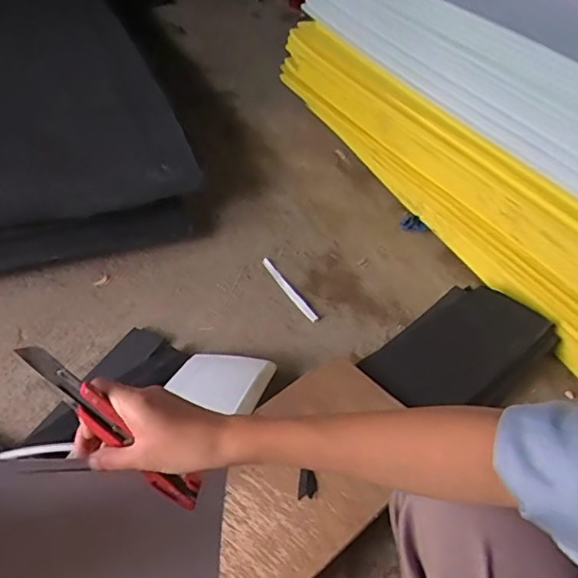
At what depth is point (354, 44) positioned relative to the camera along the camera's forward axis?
1.460 metres

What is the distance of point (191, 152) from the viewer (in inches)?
47.06

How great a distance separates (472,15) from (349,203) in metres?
0.477

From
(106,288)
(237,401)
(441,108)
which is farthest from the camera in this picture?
(441,108)

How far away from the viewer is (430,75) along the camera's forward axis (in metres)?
1.202

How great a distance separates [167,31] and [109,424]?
204.4 cm

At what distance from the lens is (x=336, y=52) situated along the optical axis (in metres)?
1.369

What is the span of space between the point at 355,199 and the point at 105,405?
103.9 cm

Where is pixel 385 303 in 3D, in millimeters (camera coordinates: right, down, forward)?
(193, 30, 1062)

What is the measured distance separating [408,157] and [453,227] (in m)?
0.207

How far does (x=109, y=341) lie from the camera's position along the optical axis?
974 mm

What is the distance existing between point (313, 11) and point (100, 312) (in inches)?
43.47

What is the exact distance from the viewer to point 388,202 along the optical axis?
1.337 m

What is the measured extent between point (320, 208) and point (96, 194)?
20.28 inches

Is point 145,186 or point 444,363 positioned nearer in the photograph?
point 444,363

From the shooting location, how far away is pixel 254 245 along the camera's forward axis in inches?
46.47

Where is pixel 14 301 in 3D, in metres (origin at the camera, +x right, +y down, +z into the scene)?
(-0.534, 0.025, 1.038)

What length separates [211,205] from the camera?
1246 mm

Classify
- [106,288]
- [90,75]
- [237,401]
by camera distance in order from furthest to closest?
[90,75] → [106,288] → [237,401]

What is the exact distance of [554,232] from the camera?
0.952 m

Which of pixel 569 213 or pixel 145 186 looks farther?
pixel 145 186

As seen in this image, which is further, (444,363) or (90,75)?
(90,75)

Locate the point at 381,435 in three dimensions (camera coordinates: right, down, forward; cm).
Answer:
(6.4, 10.2, 37.1)
